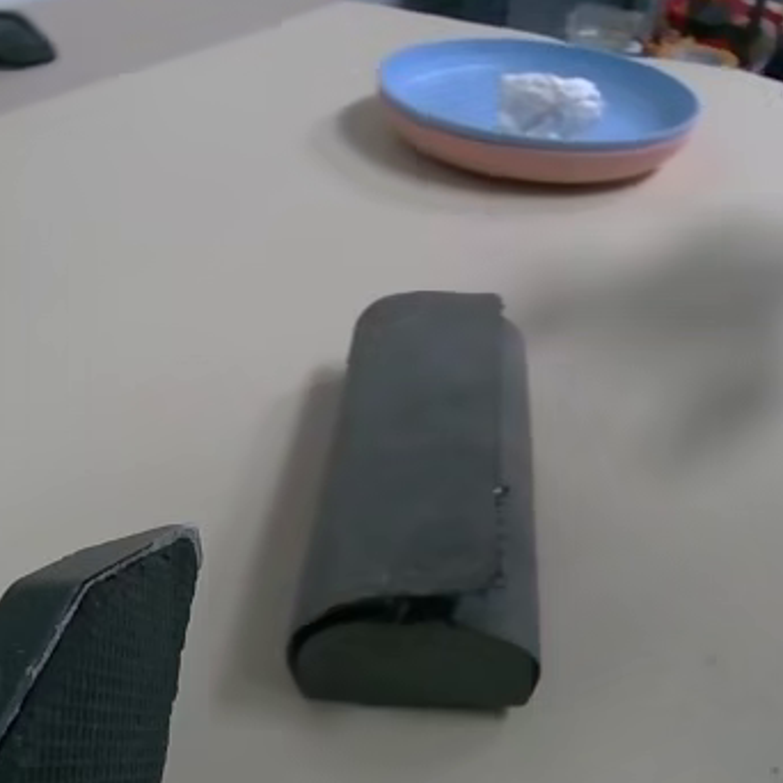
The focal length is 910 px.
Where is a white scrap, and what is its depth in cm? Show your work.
Pixel: (543, 106)
Edges: (500, 106), (603, 106)
Size in the image = 603 - 500 = 103 px
Actual size ≈ 5.8 cm
Distance from the camera = focal length × actual size / size in the image = 910 × 5.8 / 103 = 51.2 cm
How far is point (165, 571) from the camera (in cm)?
9.3
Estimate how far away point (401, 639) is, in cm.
20.7
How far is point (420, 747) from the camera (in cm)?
21.1
